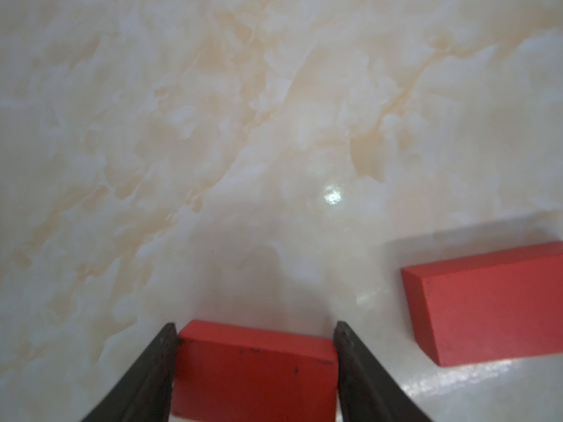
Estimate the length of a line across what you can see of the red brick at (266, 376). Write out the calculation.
Real size ≈ 5.8 cm
Edge pixels: (175, 369), (337, 383)
Apparent size = √((337 - 175)² + (383 - 369)²) = 163 px
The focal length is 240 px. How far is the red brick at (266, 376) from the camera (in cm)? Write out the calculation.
Distance from the camera = focal length × real size / apparent size = 240 × 5.8 / 163 = 8.5 cm
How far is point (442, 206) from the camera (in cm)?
9.7
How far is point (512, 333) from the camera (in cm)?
7.8
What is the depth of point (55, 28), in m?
0.125
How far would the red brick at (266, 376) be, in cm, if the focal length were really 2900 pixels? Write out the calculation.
Distance from the camera = focal length × real size / apparent size = 2900 × 5.8 / 163 = 103.2 cm
